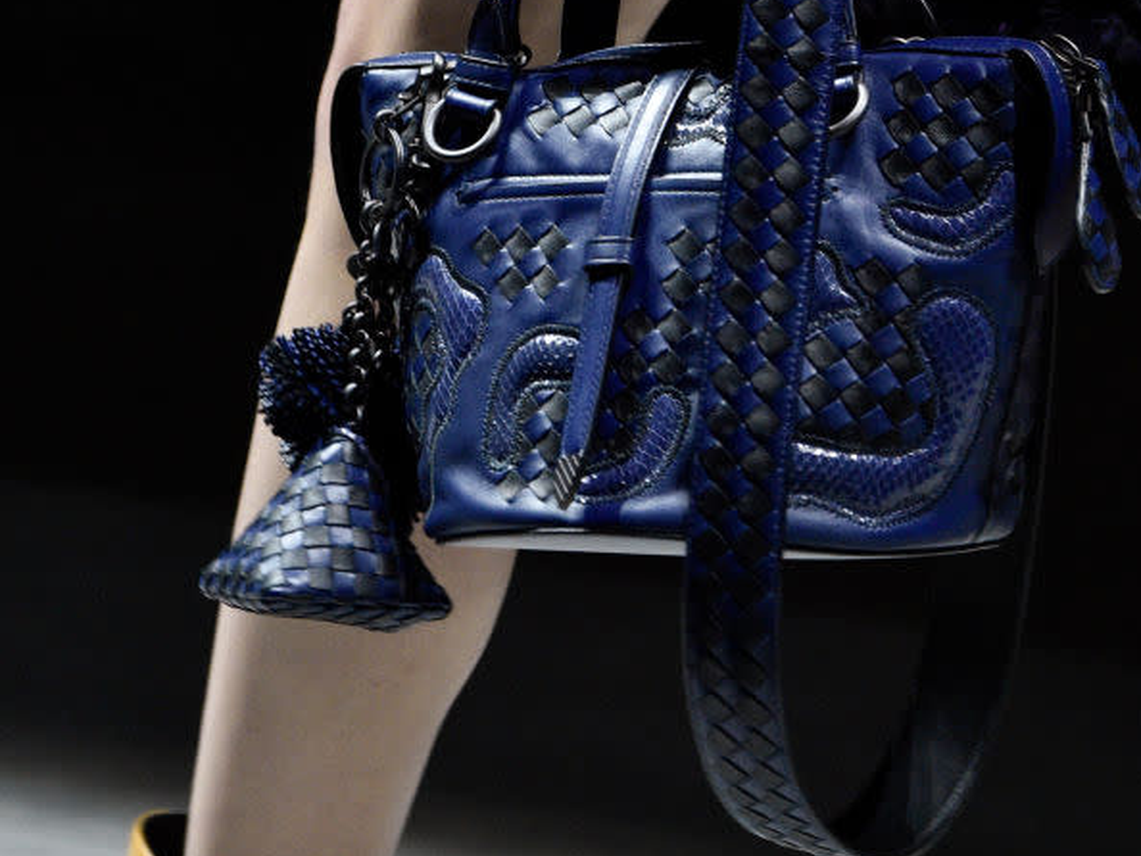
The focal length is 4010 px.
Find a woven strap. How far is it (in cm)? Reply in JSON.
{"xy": [773, 359], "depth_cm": 136.4}
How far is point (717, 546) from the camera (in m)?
1.36
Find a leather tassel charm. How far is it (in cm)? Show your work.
Pixel: (342, 444)
Endpoints: (315, 617), (421, 77)
Size in the image = √((421 - 315)² + (617 - 77)²) = 550 px
Physical size ≈ 20.2 cm
Distance = focal length × physical size / size in the image = 4010 × 20.2 / 550 = 147.3 cm
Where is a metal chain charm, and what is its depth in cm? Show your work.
Pixel: (385, 238)
Endpoints: (356, 428), (427, 66)
Size in the image = √((427 - 356)² + (428 - 66)²) = 369 px
Physical size ≈ 13.7 cm
Distance = focal length × physical size / size in the image = 4010 × 13.7 / 369 = 148.9 cm
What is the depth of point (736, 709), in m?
1.39
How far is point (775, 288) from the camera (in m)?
1.37
